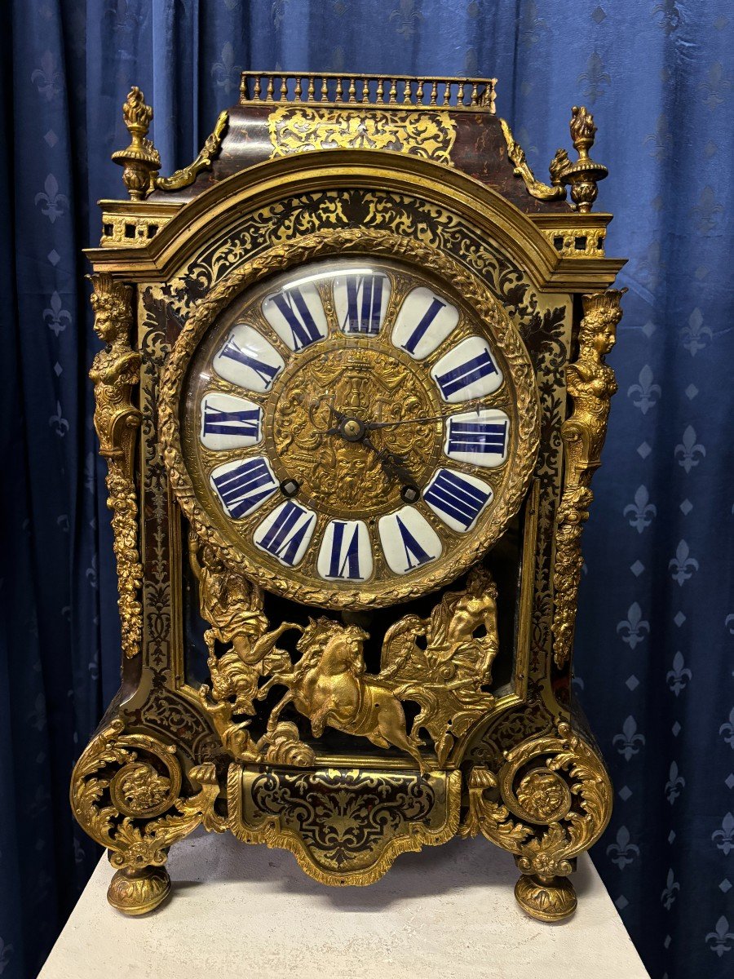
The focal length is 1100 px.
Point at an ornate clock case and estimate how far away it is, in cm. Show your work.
Pixel: (347, 484)
Opposite edges: (336, 883), (365, 78)
Apparent size = √((365 - 336)² + (883 - 78)²) = 806 px
Actual size ≈ 64.2 cm
Depth = focal length × actual size / apparent size = 1100 × 64.2 / 806 = 87.6 cm
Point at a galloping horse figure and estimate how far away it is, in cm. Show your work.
Pixel: (342, 689)
Opposite edges: (297, 646), (422, 762)
Apparent size = √((422 - 297)² + (762 - 646)²) = 171 px
Actual size ≈ 13.8 cm
Depth = focal length × actual size / apparent size = 1100 × 13.8 / 171 = 88.8 cm
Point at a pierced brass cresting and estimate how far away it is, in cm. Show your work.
Pixel: (367, 91)
Opposite edges: (240, 87), (494, 95)
Apparent size = √((494 - 240)² + (95 - 87)²) = 254 px
Actual size ≈ 21.3 cm
Depth = focal length × actual size / apparent size = 1100 × 21.3 / 254 = 92.2 cm
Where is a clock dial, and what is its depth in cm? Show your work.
Pixel: (351, 431)
Opposite edges: (312, 264), (386, 602)
Apparent size = √((386 - 312)² + (602 - 264)²) = 346 px
Actual size ≈ 27.1 cm
Depth = focal length × actual size / apparent size = 1100 × 27.1 / 346 = 86.2 cm
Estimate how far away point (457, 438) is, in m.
0.864
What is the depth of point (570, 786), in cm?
90.6
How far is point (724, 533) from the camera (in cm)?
116.8
